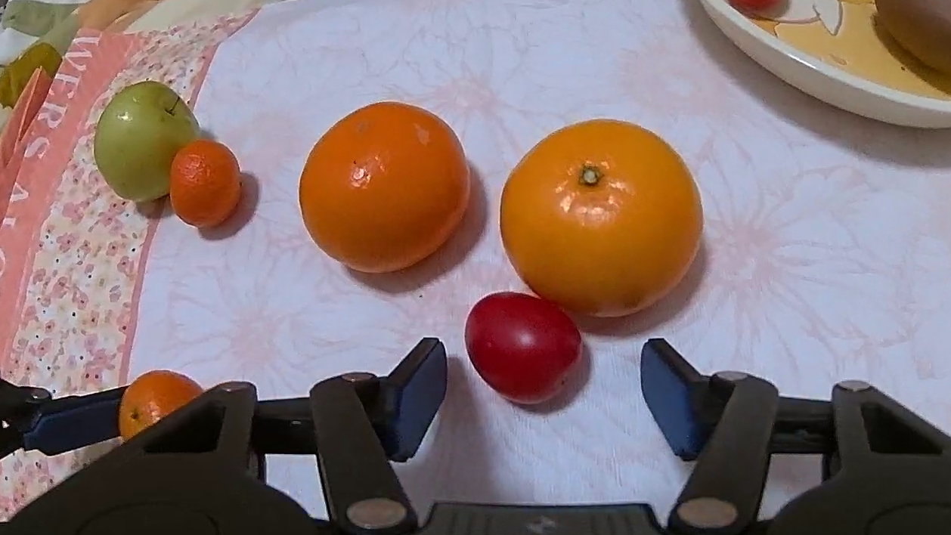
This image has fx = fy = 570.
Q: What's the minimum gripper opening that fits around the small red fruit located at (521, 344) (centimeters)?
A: approx. 3.3 centimeters
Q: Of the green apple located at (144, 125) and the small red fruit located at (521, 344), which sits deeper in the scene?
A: the green apple
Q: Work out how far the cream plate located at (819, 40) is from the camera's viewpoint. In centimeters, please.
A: approx. 22.2 centimeters
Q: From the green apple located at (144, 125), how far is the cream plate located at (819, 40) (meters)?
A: approx. 0.301 meters
